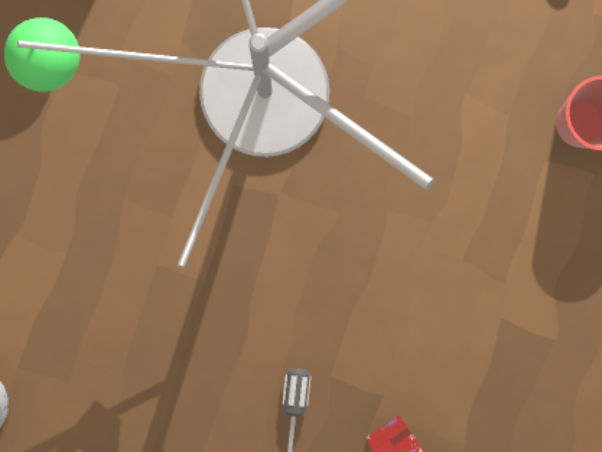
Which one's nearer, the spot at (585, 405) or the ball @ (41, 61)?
ball @ (41, 61)
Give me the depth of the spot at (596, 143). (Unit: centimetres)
109.3
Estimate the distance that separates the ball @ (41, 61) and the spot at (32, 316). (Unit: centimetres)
29.3
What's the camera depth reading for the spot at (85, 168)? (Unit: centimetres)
112.1
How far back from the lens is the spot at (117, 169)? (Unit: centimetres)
112.1
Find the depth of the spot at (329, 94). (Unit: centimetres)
112.4
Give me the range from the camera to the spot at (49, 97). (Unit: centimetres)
112.1
